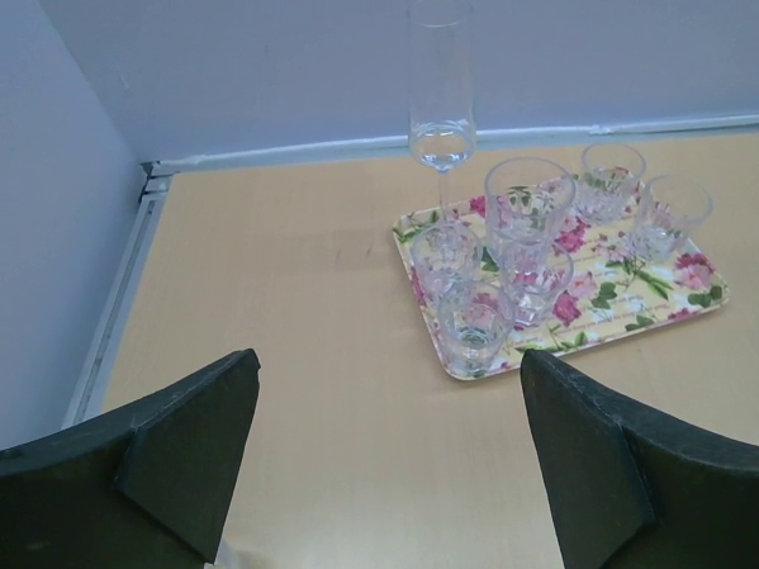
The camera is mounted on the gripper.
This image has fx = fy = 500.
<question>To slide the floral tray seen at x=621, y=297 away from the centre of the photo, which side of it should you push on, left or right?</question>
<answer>left</answer>
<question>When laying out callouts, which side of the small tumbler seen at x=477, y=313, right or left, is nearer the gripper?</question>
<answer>left</answer>
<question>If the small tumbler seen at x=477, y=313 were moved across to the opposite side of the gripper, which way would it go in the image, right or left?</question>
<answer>left</answer>
